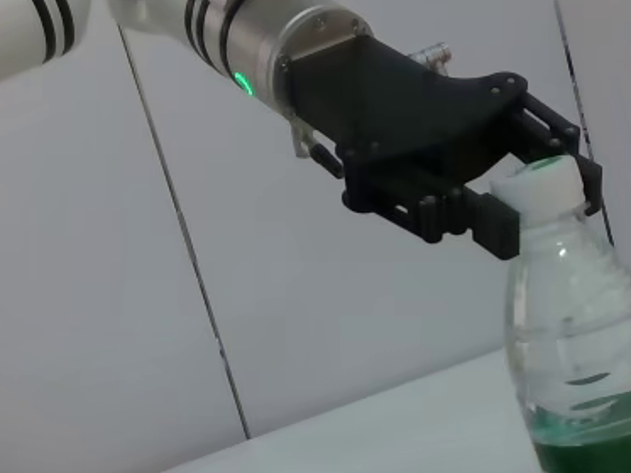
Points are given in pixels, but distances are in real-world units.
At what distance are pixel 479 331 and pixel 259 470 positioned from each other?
0.947 feet

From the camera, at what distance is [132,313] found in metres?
0.923

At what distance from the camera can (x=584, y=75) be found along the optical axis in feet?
3.304

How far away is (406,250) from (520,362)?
0.592 m

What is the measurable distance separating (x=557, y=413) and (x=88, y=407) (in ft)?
2.004

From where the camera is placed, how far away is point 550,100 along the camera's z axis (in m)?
1.017

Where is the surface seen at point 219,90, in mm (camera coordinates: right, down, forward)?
(-85, -130, 933)

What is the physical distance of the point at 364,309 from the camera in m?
0.980

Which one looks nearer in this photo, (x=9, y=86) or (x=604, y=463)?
(x=604, y=463)

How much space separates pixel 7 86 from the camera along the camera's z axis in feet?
2.908

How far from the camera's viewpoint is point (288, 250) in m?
0.958

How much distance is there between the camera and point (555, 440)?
1.270ft

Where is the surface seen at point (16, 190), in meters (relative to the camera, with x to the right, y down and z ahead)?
(-0.249, -0.038, 0.894)

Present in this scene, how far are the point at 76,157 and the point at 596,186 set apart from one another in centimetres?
59.4

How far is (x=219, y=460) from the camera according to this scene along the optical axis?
0.904 m

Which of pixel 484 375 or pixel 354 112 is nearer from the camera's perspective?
pixel 354 112

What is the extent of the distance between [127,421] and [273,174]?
25.7 centimetres

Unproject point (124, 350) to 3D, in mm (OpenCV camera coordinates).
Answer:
(-168, 102, 923)

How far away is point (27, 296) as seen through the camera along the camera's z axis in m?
0.900

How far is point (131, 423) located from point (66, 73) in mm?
308

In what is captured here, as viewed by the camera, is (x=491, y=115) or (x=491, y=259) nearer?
(x=491, y=115)
